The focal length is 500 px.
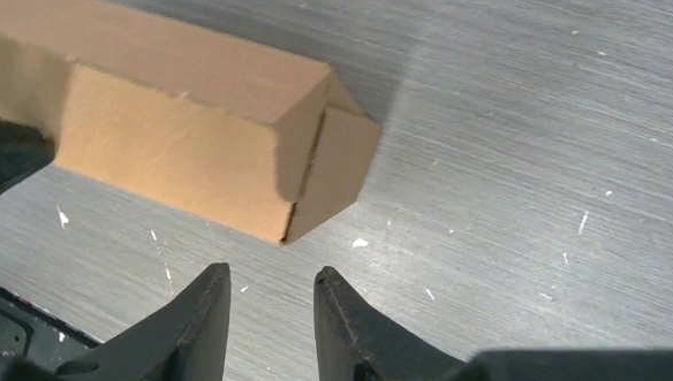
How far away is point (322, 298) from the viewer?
4.58 inches

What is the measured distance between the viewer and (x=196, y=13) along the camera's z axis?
39.9 centimetres

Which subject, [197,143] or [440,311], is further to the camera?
[440,311]

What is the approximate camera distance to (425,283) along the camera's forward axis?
38.4 centimetres

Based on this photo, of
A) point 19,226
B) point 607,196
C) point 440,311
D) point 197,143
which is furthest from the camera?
point 19,226

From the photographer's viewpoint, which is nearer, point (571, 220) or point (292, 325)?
point (571, 220)

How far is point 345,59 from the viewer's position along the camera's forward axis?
38.0 centimetres

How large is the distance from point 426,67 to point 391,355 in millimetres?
315

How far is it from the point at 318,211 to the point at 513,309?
0.644 ft

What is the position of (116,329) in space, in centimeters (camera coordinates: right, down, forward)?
(-20.7, 13.2, 44.4)

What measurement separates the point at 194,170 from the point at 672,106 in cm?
30.7

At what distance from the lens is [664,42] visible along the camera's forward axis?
34.2 cm

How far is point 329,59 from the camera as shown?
15.05 inches

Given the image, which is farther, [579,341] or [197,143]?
[579,341]

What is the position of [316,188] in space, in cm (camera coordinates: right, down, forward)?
(-1.0, -0.1, 23.2)

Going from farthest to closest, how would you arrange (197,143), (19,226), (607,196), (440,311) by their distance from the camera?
1. (19,226)
2. (440,311)
3. (607,196)
4. (197,143)

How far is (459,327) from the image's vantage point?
15.07 inches

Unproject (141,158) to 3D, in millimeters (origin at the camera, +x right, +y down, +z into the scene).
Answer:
(-89, -15, 220)

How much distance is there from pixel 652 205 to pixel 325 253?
0.224 m

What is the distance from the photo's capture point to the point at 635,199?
0.353 metres

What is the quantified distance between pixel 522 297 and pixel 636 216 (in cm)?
9.0

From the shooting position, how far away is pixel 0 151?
0.653 feet

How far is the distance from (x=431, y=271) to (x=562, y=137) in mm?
128
